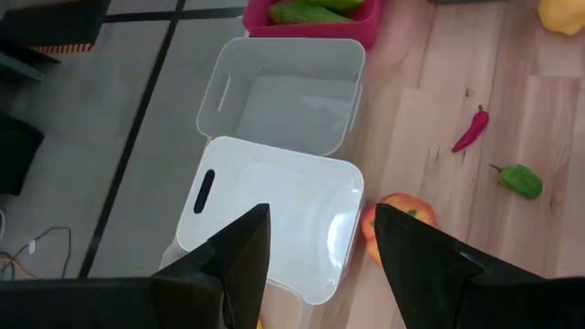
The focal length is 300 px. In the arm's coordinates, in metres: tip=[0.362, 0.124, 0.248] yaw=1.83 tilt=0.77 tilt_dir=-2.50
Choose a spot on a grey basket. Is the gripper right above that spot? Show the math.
Grey basket: at (283, 101)
Going straight down, the gripper lands at: (383, 256)
Gap right in the picture ≈ -0.117 m
Gap up in the picture ≈ 0.217 m
Picture right, in the arm's axes = (cos(yaw), sin(yaw)) = (cos(1.83), sin(1.83)) = (-0.256, 0.967)
Picture up, in the arm's axes = (-sin(yaw), cos(yaw)) = (-0.967, -0.256)
Move = gap right × picture right + gap up × picture up = -0.117 × (-0.256, 0.967) + 0.217 × (-0.967, -0.256) = (-0.180, -0.169) m
Goal = tip + move = (0.362, 0.124) + (-0.180, -0.169) = (0.182, -0.045) m
Length of the move = √((-0.180)² + (-0.169)²) = 0.247 m
Lined up (within 0.02 m)? 0.247 ≥ 0.02, so no
